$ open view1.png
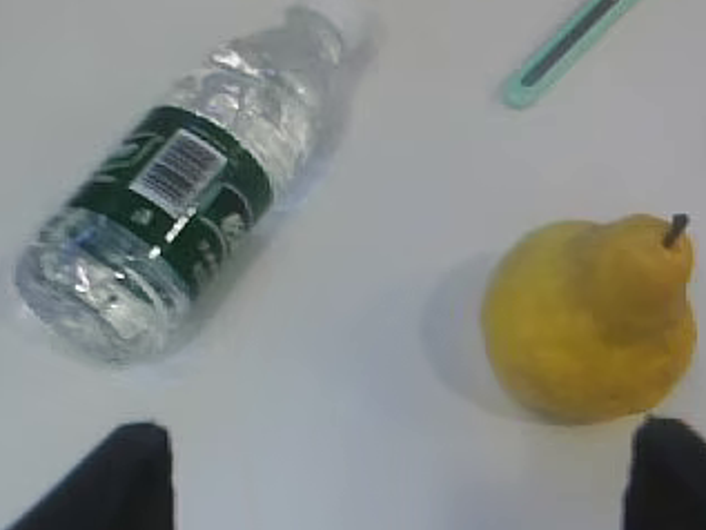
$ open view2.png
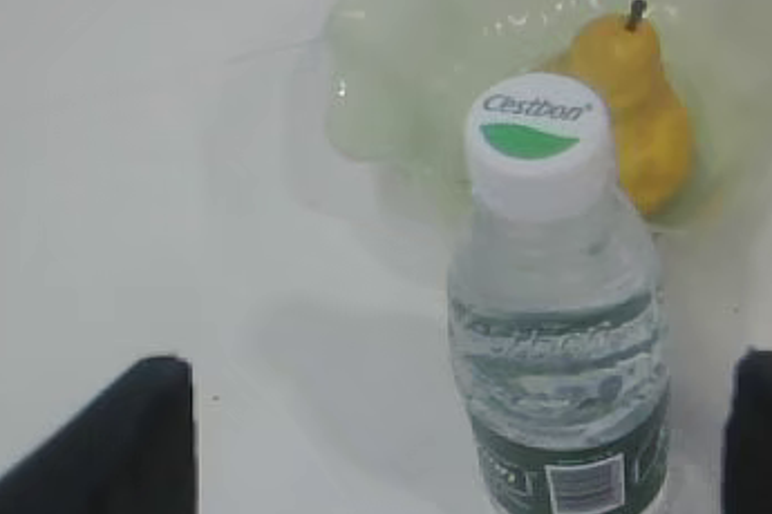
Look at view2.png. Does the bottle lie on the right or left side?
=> right
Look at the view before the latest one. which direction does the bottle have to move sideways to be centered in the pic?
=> right
